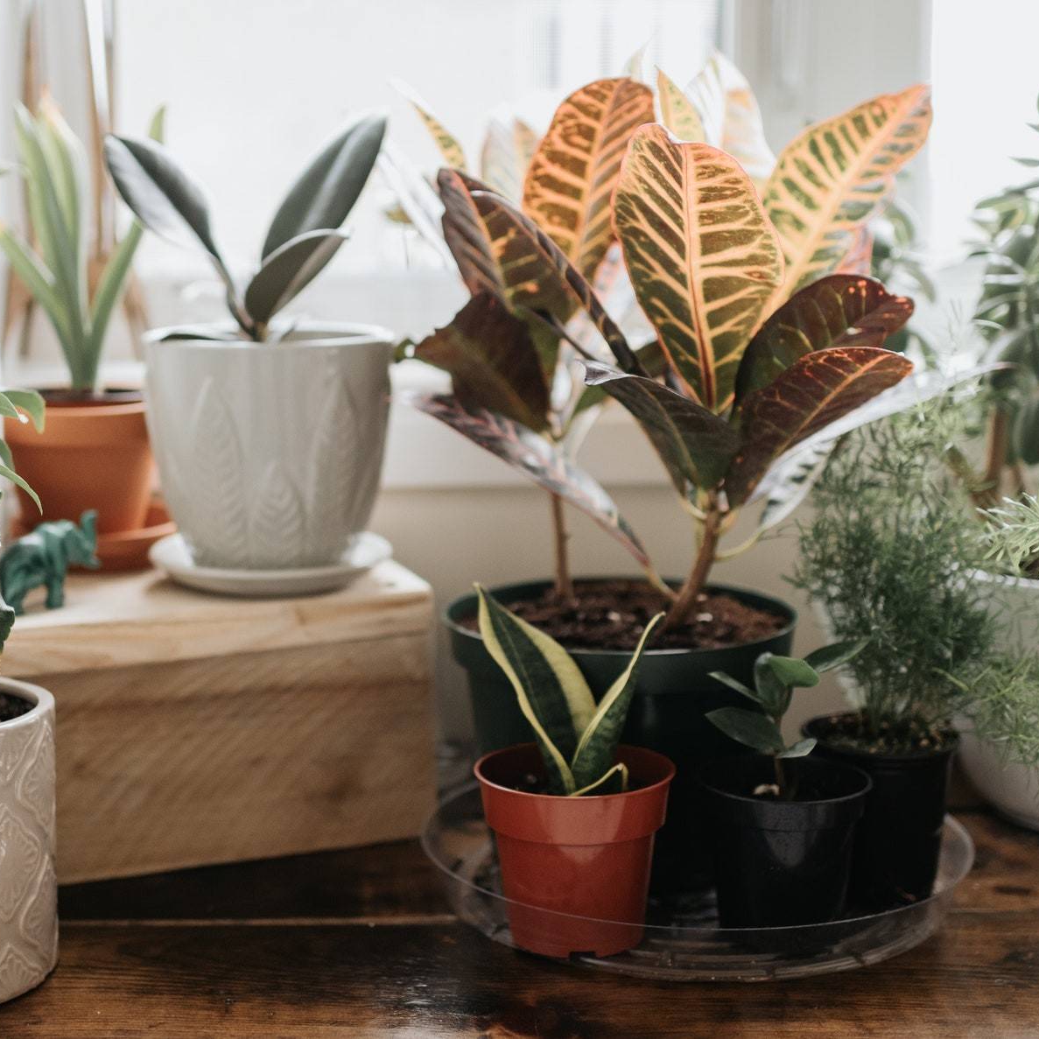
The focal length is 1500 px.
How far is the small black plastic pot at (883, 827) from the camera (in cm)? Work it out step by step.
Endpoints: (862, 713), (862, 910)
Real size ≈ 11.9 cm
Size in pixels = 910 - 713 = 197 px
Distance = focal length × real size / size in pixels = 1500 × 11.9 / 197 = 90.6 cm
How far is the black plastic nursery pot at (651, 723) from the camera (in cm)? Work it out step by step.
Endpoints: (448, 643), (792, 643)
Real size ≈ 21.0 cm
Size in pixels = 792 - 448 = 344 px
Distance = focal length × real size / size in pixels = 1500 × 21.0 / 344 = 91.6 cm
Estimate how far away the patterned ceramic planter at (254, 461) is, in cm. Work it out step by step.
Endpoints: (148, 424), (389, 424)
Real size ≈ 15.7 cm
Size in pixels = 389 - 148 = 241 px
Distance = focal length × real size / size in pixels = 1500 × 15.7 / 241 = 97.7 cm
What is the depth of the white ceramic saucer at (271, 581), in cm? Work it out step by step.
Endpoints: (150, 556), (391, 555)
Real size ≈ 16.1 cm
Size in pixels = √((391 - 150)² + (556 - 555)²) = 241 px
Distance = focal length × real size / size in pixels = 1500 × 16.1 / 241 = 100.2 cm
